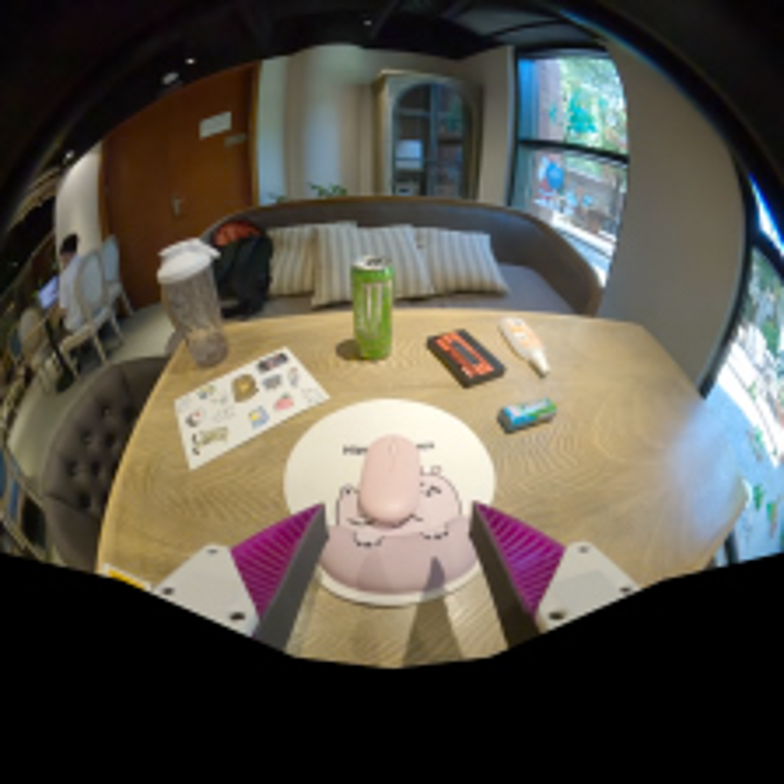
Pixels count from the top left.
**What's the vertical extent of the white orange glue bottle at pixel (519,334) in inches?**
around 1.0 in

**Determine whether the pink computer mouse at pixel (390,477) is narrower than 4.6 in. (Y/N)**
Y

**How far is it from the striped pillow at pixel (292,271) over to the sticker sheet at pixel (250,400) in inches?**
around 36.4 in

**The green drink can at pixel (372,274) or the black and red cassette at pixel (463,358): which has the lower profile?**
the black and red cassette

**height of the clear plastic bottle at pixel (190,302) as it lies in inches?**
around 8.0 in

